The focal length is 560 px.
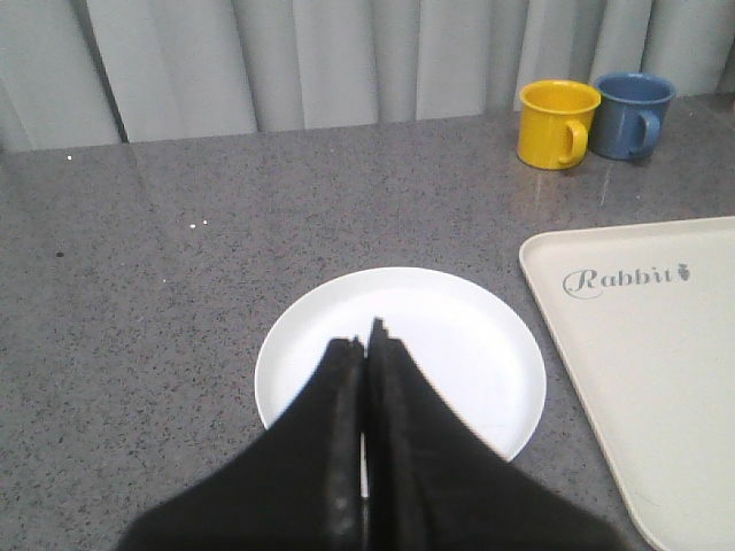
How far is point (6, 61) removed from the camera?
0.60 m

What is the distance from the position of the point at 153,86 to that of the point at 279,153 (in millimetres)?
157

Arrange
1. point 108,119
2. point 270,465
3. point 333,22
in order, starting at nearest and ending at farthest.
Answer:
1. point 270,465
2. point 333,22
3. point 108,119

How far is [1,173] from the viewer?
63.5 cm

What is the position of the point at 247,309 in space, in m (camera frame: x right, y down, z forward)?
(-0.095, 0.047, 0.443)

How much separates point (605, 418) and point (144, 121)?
1.869 feet

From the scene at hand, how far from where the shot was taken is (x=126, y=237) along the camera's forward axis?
20.69 inches

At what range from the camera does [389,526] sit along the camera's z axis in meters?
0.07

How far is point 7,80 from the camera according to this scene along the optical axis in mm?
613

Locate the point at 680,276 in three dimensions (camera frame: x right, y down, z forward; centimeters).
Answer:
(24.0, 2.0, 43.8)

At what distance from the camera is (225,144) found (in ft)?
2.18

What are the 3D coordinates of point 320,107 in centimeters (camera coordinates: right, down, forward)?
(-5.6, -16.9, 66.7)

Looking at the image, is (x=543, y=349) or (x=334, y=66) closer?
(x=543, y=349)

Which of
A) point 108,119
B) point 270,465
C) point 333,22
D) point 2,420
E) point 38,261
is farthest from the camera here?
point 108,119

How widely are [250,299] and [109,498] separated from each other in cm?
17.2

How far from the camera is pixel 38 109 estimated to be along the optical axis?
63.7 centimetres

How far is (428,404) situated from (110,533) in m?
0.30

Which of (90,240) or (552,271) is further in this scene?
(90,240)

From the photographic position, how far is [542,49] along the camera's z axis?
25.51 inches

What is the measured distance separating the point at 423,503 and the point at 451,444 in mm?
15

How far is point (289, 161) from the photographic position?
0.62 m

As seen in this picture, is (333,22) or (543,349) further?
(333,22)

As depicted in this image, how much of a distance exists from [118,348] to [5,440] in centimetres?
8.9
